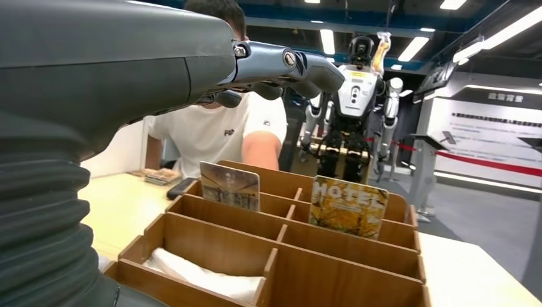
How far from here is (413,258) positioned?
0.20 m

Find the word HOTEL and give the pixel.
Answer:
(349, 194)

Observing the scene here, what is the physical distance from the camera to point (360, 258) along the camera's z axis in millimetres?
215

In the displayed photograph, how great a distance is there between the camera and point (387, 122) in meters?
2.02
